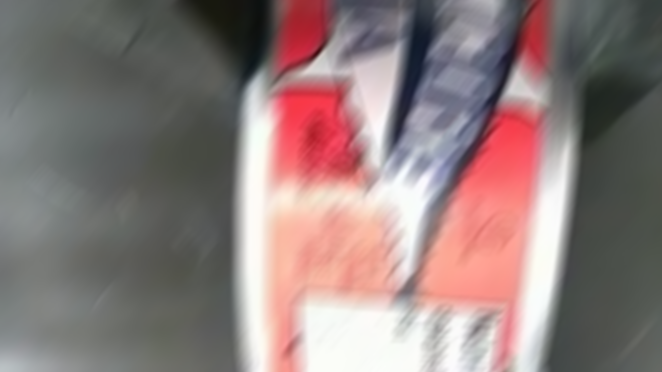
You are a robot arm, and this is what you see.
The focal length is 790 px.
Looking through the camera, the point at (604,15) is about 0.07 m away.
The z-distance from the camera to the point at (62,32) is 0.23 m.
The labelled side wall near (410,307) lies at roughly 0.09 m from the camera.
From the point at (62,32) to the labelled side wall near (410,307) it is 0.17 m.
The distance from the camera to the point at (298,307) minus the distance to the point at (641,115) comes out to -0.09 m.
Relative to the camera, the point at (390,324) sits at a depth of 0.09 m.
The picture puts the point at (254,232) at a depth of 0.09 m.
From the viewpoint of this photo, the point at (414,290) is 0.09 m away.
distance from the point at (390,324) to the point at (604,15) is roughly 0.04 m
